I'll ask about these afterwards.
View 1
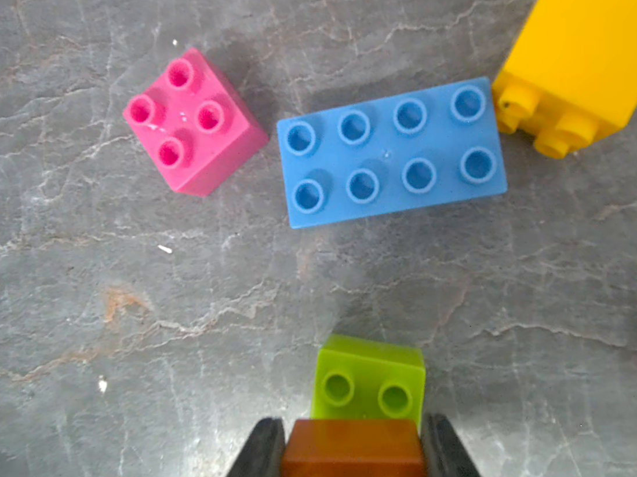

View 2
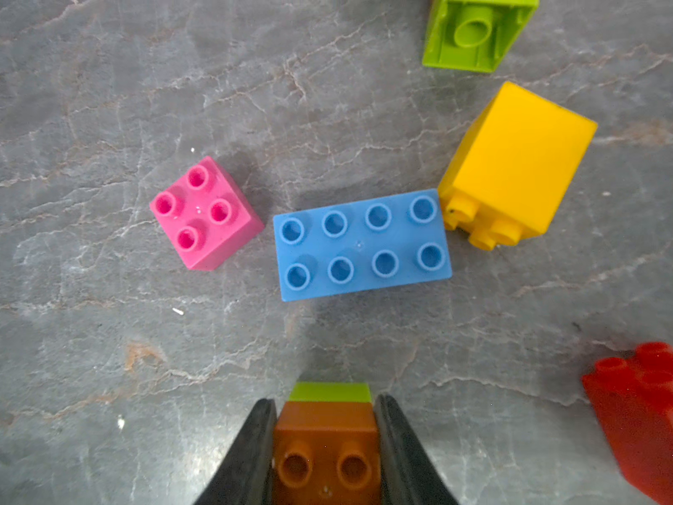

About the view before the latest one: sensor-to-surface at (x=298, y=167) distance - 11.8 cm
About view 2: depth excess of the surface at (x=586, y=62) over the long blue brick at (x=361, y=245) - 2.0 cm
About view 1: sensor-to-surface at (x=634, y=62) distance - 8.6 cm
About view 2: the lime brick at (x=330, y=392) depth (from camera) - 11.0 cm
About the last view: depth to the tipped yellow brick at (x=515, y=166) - 9.6 cm
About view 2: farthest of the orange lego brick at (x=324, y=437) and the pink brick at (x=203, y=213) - the pink brick
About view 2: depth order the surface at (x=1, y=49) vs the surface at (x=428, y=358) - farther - the surface at (x=1, y=49)
